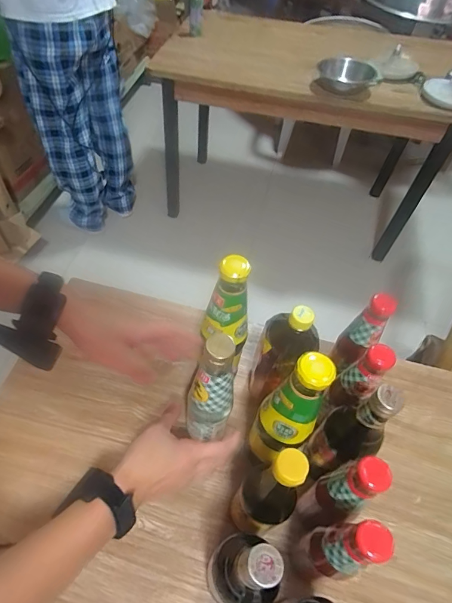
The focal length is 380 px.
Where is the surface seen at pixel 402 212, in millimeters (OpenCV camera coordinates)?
(742, -380, 1714)

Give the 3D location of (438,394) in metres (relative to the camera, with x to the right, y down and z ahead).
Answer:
(0.353, 0.159, 0.677)

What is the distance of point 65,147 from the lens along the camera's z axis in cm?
140.1

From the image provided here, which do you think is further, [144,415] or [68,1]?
[68,1]

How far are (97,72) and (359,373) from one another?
1421 mm

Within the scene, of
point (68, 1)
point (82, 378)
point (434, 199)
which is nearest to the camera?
point (82, 378)

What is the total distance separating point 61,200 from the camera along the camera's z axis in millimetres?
1852

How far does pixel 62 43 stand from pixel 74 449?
1211mm

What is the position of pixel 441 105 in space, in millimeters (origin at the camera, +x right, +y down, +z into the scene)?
(691, -636, 1319)

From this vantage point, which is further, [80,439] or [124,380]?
[124,380]

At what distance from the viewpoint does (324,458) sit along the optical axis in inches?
20.05

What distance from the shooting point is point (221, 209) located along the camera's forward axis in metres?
2.458

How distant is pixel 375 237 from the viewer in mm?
2277

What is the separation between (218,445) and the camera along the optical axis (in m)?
0.457

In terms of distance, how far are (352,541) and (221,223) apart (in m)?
2.242

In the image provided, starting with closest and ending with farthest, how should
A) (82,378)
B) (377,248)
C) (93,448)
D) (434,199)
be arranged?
1. (93,448)
2. (82,378)
3. (377,248)
4. (434,199)

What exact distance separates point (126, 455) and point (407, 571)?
40.0 cm

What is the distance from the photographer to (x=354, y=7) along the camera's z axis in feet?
5.910

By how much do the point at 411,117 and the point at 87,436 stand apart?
1.371 meters

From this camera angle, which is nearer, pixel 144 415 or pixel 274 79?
pixel 144 415

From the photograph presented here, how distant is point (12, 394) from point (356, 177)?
7.410ft

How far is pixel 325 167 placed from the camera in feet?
7.890

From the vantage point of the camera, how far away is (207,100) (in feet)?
4.789
